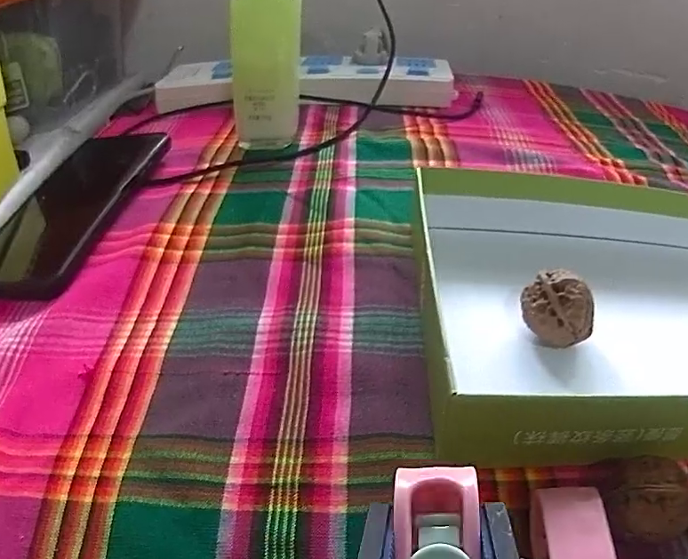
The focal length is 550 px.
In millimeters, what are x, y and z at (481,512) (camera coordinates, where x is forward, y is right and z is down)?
(102, 28, 48)

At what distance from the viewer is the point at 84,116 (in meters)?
0.485

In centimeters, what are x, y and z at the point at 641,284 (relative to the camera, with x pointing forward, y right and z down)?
(24.2, 14.5, -0.2)

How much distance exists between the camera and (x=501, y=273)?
24.8cm

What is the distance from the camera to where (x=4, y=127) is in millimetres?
350

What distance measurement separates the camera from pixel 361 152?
35.9 centimetres

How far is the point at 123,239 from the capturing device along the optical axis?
28.2 cm

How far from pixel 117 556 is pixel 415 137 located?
1.067 ft

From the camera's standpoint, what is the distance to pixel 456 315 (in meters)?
0.223

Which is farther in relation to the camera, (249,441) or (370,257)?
(370,257)

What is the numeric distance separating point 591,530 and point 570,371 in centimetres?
8.4

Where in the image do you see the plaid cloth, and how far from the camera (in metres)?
(79,400), 0.194 metres

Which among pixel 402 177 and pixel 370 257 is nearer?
pixel 370 257

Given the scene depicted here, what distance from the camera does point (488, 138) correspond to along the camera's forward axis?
1.275 ft

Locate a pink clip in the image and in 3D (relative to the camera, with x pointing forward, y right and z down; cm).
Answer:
(435, 515), at (10.3, 1.8, 4.8)

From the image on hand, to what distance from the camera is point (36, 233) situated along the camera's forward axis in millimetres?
279

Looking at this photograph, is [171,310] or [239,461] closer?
[239,461]

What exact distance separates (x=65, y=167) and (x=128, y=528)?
0.893ft

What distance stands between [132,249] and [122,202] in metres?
0.055
